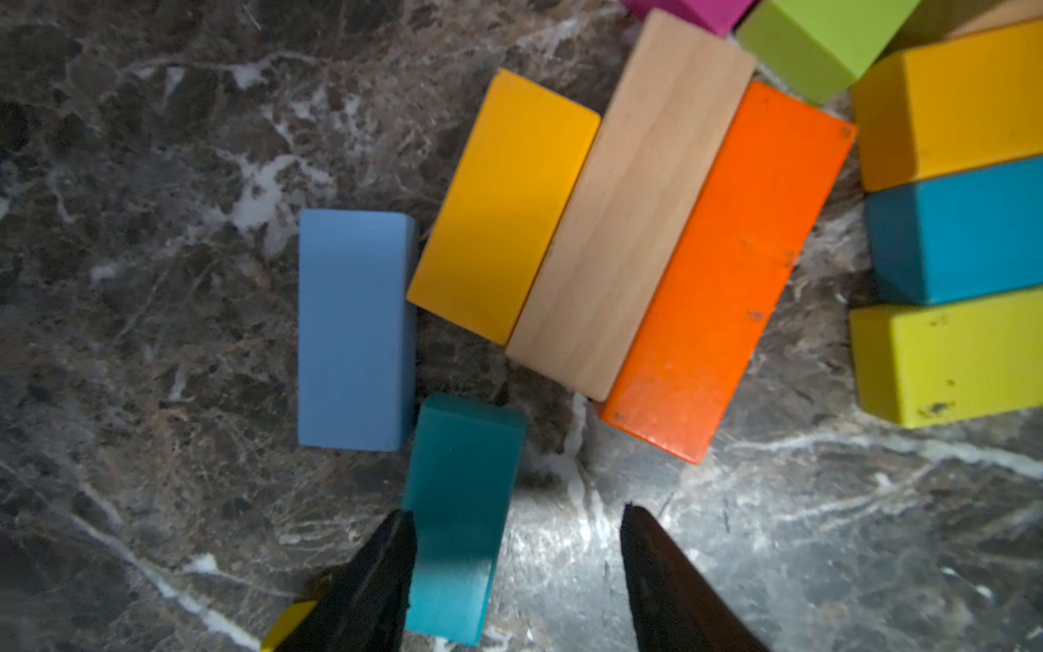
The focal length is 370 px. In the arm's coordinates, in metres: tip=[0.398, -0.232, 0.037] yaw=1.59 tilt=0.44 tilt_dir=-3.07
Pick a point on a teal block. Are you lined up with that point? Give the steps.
Teal block: at (459, 496)
Going straight down, the gripper lands at: (513, 514)
Gap right in the image ≈ -0.015 m
Gap up in the image ≈ 0.004 m
Image right, in the arm's axes = (cos(yaw), sin(yaw)) = (cos(1.59), sin(1.59)) = (-0.019, 1.000)
Image up, in the arm's axes = (-sin(yaw), cos(yaw)) = (-1.000, -0.019)
Move = gap right × image right + gap up × image up = -0.015 × (-0.019, 1.000) + 0.004 × (-1.000, -0.019) = (-0.004, -0.015) m
Target = tip + move = (0.398, -0.232) + (-0.004, -0.015) = (0.394, -0.247) m
Distance to move = √((-0.004)² + (-0.015)²) = 0.016 m
Lined up (within 0.02 m)? 0.016 < 0.02, so yes
